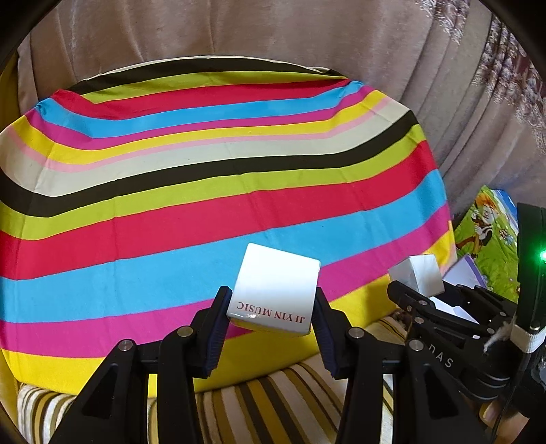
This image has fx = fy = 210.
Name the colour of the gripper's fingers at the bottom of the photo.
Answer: Black
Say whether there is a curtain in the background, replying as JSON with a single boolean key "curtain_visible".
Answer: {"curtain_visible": true}
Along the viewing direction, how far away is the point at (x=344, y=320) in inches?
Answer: 3.3 inches
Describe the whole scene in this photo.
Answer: A black gripper holds a small white block with dark lettering above a brightly striped, multicoloured cloth. Another black robotic device at the right is next to a second small white object. Greyish curtains hang in the background, and a green patterned item is at the right edge.
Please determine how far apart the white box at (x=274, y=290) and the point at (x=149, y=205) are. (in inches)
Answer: 9.1 inches
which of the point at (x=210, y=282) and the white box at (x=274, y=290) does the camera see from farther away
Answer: the point at (x=210, y=282)
